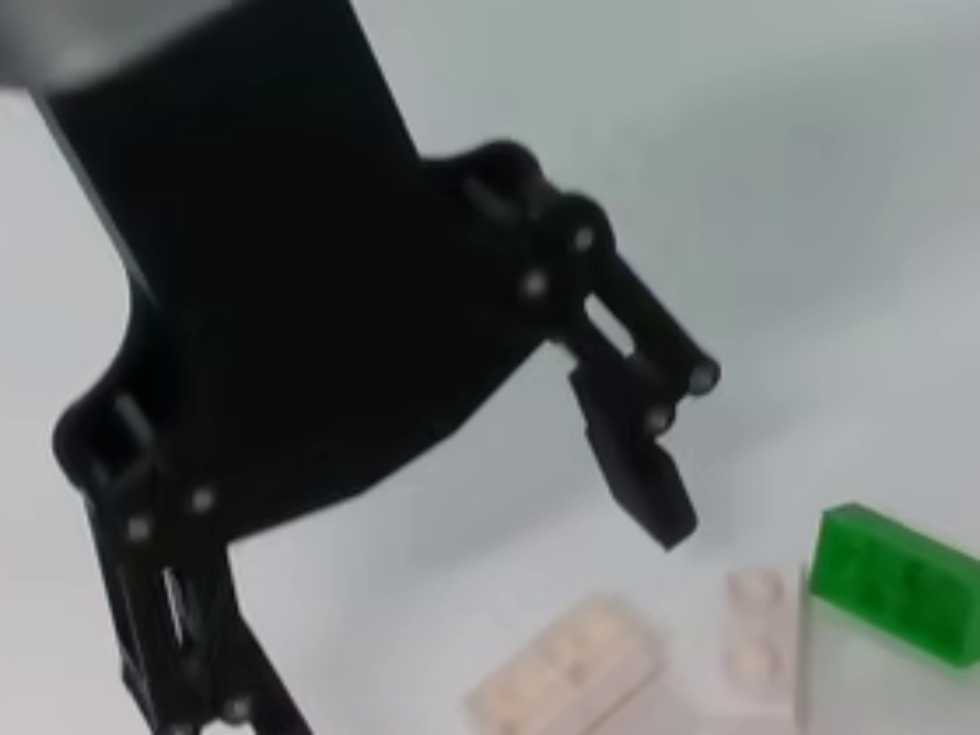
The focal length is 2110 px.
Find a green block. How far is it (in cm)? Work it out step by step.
Location: (880, 572)
Edges: (884, 628), (928, 540)
Apparent span = √((928 − 884)² + (628 − 540)²) = 98 px
True span ≈ 1.7 cm
Depth = focal length × true span / apparent span = 2110 × 1.7 / 98 = 36.6 cm
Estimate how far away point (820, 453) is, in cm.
40.1
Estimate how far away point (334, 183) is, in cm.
28.5
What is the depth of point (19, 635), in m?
0.42
